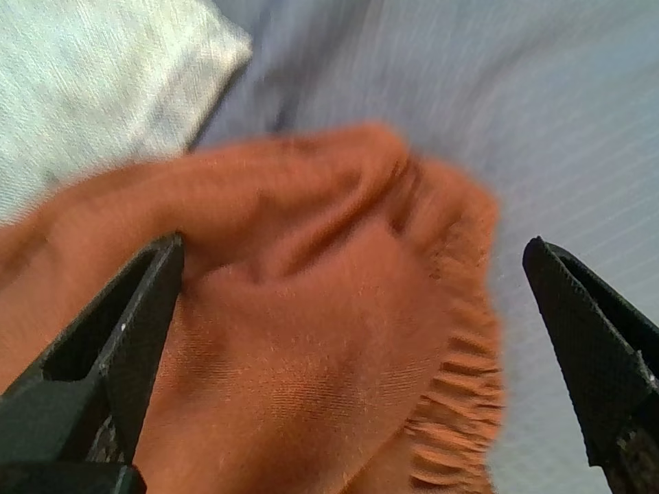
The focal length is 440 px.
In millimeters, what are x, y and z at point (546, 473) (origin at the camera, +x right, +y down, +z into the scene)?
(94, 98, 194)

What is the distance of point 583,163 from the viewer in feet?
0.583

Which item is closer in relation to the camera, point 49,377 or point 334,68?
point 49,377

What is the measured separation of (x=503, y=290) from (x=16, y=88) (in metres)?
0.200

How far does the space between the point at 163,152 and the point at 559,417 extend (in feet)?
0.641

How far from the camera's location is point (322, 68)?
168mm

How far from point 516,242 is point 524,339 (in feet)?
0.135

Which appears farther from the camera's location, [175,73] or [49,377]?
[175,73]

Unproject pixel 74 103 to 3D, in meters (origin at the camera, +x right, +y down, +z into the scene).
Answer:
(-0.092, -0.052, 0.158)

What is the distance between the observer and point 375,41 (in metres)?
0.168

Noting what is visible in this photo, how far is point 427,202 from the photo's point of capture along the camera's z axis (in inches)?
6.09

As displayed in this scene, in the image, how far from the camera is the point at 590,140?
0.177 meters

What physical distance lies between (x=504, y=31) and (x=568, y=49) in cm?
2.6

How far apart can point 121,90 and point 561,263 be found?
0.501 ft

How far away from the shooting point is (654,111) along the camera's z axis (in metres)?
0.177

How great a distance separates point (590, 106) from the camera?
175 millimetres

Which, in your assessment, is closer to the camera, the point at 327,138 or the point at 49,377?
the point at 49,377

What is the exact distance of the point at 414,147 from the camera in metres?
0.175

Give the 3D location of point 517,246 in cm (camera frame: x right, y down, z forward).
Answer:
(7.6, 0.0, 18.2)

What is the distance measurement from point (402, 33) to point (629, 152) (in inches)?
4.02

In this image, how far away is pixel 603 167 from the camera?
178 millimetres
